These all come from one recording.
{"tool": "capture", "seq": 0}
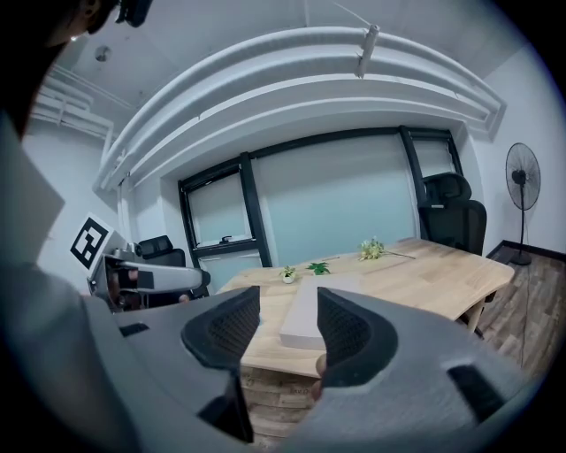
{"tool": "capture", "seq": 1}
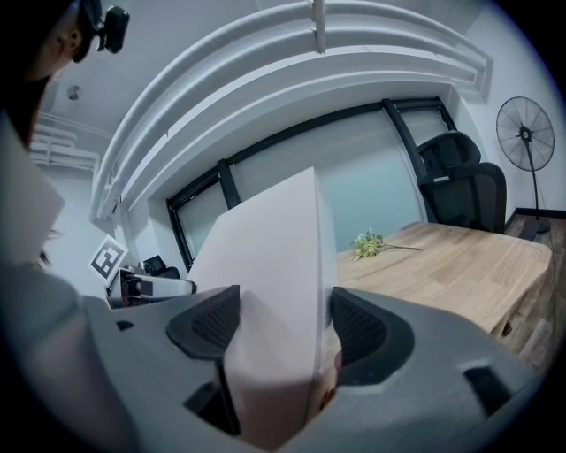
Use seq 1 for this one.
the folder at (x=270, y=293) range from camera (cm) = 9
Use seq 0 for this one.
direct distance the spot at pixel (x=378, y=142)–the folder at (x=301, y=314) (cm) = 156
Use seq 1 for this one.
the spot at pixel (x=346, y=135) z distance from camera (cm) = 98
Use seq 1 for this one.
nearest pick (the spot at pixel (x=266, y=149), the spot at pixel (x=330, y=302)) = spot at pixel (x=330, y=302)
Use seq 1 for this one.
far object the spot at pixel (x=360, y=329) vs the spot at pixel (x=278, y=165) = spot at pixel (x=278, y=165)
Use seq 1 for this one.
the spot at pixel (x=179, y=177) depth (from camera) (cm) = 106
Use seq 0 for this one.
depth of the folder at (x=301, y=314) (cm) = 35
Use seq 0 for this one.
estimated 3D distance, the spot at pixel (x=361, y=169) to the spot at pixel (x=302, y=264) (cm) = 102
